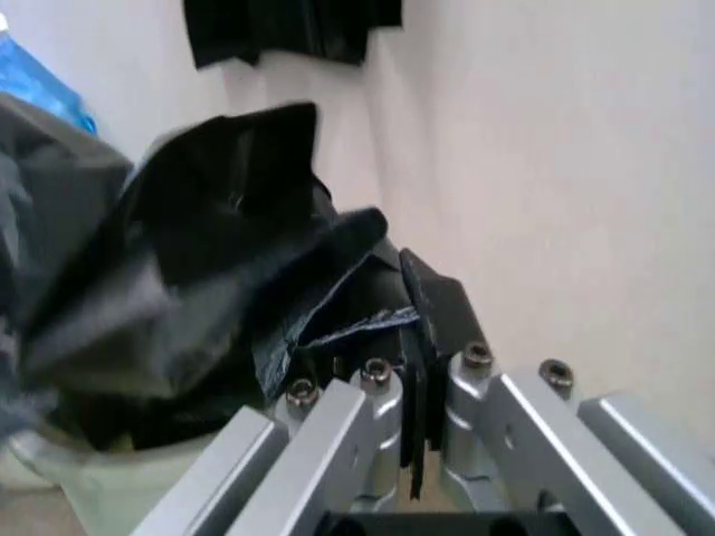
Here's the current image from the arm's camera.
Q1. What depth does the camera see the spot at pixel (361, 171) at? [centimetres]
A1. 45.6

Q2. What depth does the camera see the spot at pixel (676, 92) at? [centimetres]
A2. 32.0

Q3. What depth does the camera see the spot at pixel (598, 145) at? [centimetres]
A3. 35.3

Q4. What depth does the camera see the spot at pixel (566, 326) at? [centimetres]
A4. 42.0

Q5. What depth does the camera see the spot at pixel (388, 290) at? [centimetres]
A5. 12.5

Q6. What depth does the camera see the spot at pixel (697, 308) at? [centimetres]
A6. 36.6

